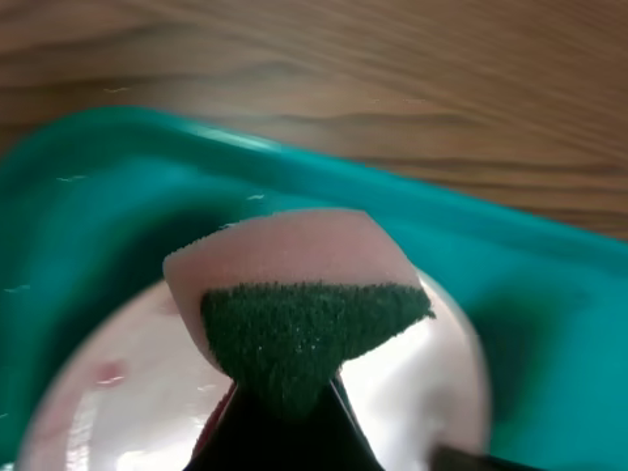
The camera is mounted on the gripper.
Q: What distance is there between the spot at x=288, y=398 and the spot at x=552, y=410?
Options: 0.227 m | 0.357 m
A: 0.227 m
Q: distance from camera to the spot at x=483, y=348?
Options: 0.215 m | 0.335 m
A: 0.215 m
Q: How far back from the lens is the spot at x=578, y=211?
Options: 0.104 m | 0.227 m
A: 0.227 m
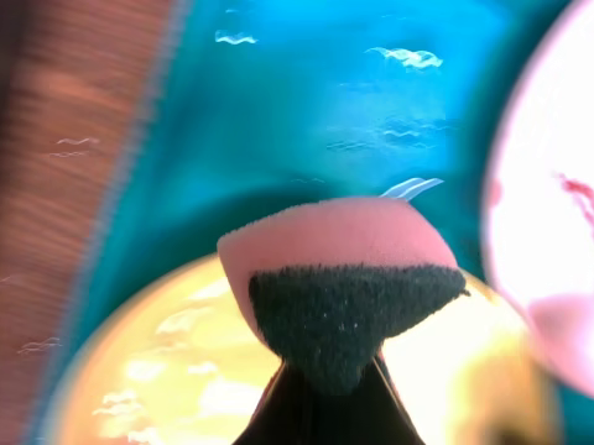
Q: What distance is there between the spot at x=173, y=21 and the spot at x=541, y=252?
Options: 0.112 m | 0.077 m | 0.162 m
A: 0.162 m
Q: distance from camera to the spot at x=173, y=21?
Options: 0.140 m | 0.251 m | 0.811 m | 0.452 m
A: 0.140 m
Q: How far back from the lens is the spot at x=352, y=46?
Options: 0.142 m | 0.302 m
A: 0.142 m
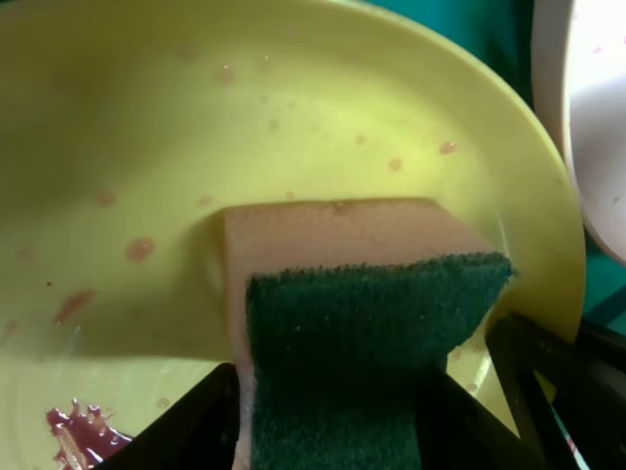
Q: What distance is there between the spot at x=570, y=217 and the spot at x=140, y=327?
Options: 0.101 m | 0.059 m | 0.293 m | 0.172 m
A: 0.101 m
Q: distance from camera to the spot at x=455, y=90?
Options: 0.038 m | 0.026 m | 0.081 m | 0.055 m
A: 0.081 m
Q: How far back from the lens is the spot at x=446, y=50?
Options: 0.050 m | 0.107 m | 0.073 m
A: 0.073 m
